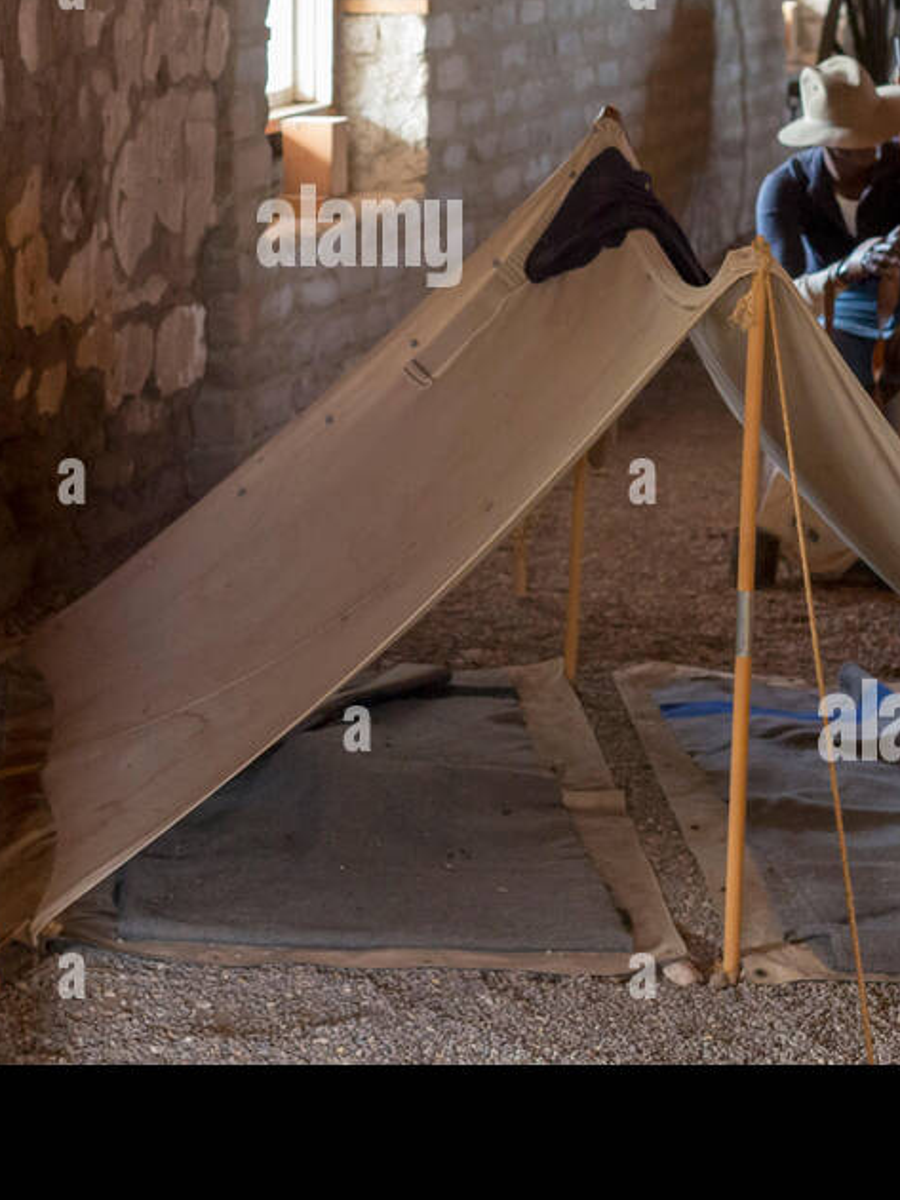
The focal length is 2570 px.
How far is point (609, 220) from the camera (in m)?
3.629
